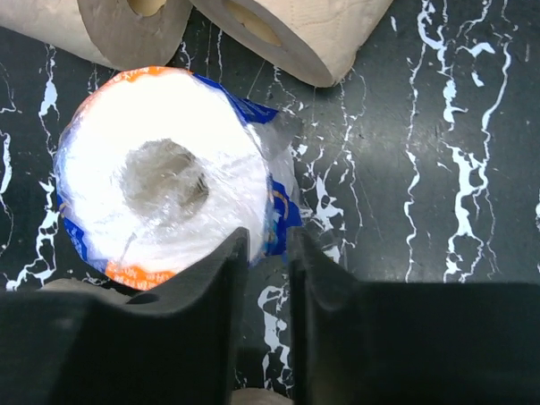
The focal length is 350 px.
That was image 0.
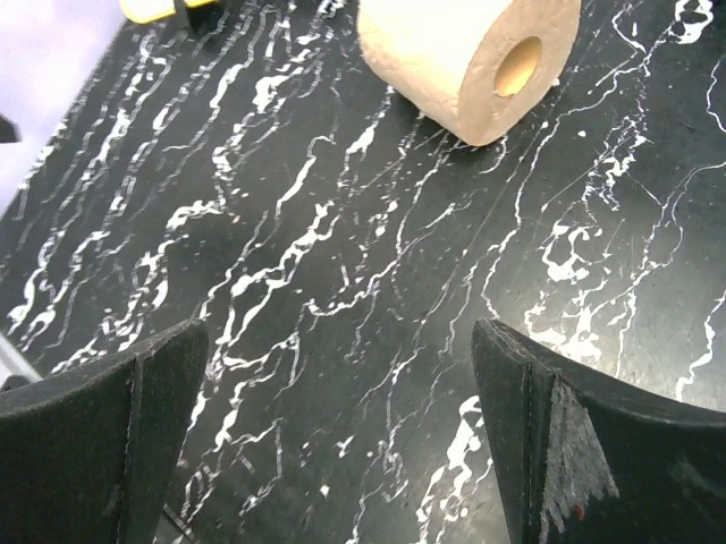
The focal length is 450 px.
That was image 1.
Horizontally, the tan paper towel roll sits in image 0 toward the left.
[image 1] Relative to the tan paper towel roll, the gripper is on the left.
